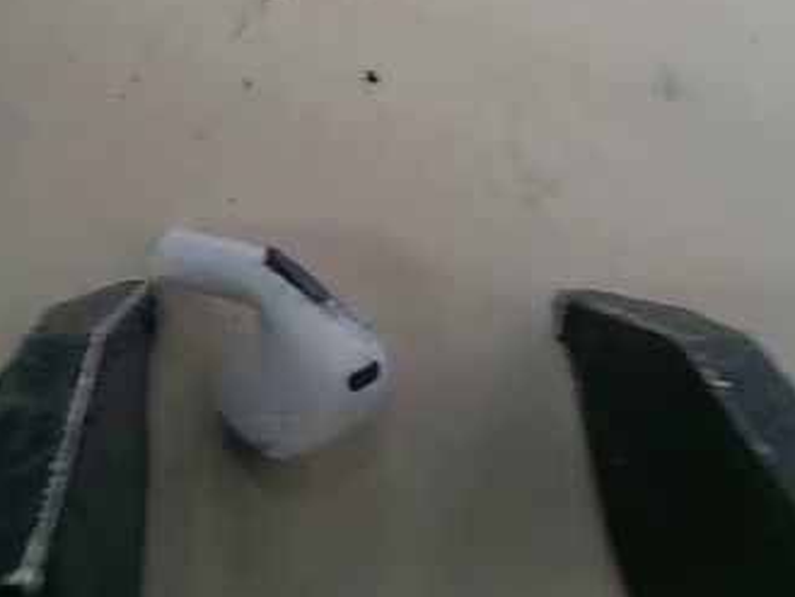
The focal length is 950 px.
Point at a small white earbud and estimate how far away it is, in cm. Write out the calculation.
Location: (296, 344)
Opposite edges: (233, 240), (333, 444)
Apparent size = √((333 − 233)² + (444 − 240)²) = 227 px
Physical size ≈ 2.3 cm
Distance = focal length × physical size ÷ apparent size = 950 × 2.3 ÷ 227 = 9.6 cm
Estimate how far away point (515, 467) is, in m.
0.099
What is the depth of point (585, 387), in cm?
9.4
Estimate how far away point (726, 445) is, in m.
0.070
